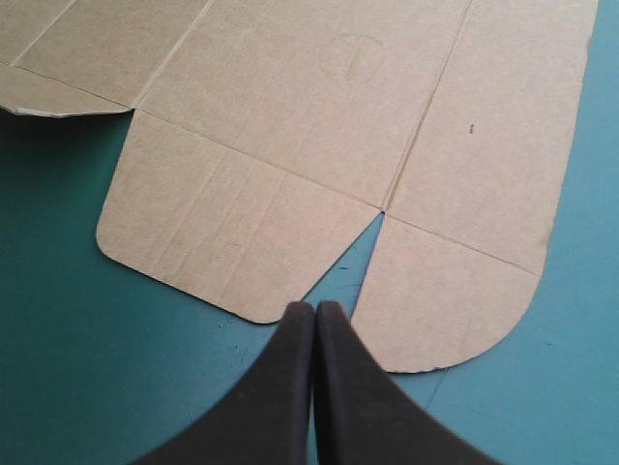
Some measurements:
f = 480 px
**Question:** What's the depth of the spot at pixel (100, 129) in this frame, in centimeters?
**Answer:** 30.1 cm.

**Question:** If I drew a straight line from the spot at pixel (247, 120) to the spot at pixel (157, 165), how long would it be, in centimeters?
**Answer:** 6.2 cm.

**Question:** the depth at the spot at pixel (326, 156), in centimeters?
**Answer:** 29.4 cm.

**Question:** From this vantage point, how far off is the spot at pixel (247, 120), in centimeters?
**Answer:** 30.3 cm.

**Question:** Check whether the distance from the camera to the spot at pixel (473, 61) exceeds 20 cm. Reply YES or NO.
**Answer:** YES.

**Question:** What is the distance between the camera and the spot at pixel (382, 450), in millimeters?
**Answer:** 62 mm.

